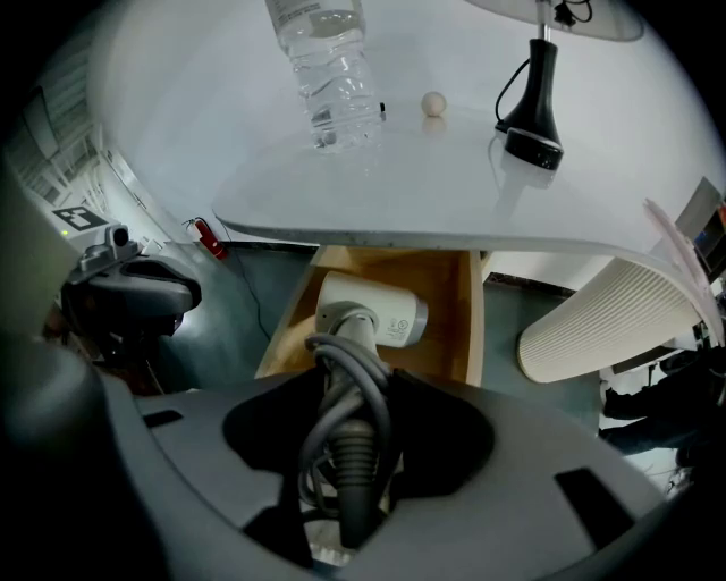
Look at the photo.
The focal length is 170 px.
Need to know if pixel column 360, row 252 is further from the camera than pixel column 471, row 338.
Yes
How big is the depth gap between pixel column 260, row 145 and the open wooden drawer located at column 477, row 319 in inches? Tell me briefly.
Estimated 14.7 inches.
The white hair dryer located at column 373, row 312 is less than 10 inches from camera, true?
Yes
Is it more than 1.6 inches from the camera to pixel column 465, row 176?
Yes
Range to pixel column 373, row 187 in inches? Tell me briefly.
It's roughly 3.0 inches from the lens.
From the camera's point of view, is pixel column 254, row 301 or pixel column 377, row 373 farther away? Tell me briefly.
Pixel column 254, row 301.
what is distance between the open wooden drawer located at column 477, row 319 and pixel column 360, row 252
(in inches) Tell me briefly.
Roughly 8.3 inches in a straight line.
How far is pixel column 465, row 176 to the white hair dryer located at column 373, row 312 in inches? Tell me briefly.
Looks like 4.5 inches.
